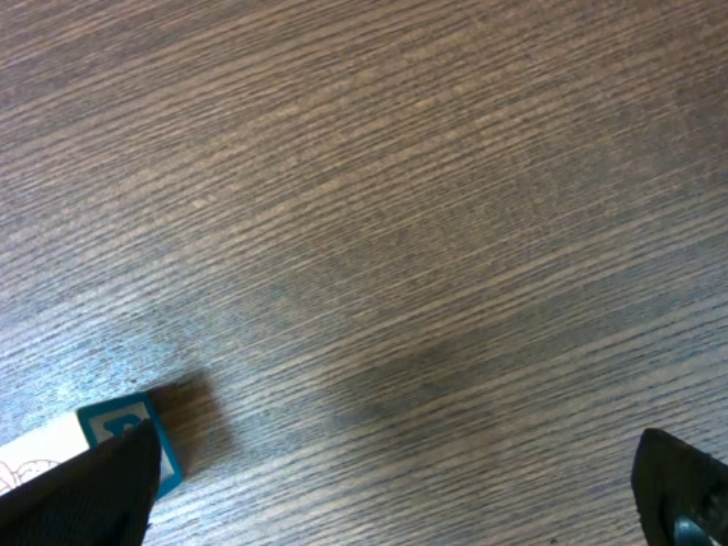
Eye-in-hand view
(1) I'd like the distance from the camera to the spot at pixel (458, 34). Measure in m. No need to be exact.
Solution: ~0.15 metres.
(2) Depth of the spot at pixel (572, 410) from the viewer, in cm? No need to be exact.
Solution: ~13 centimetres.
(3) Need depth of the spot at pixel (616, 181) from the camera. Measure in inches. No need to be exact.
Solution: ~5 inches.
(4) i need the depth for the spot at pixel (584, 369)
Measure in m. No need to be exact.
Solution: ~0.13 metres.
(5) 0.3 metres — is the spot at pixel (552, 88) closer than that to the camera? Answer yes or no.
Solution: Yes.
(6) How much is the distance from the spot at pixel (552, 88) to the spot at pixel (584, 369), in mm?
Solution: ~81 millimetres.
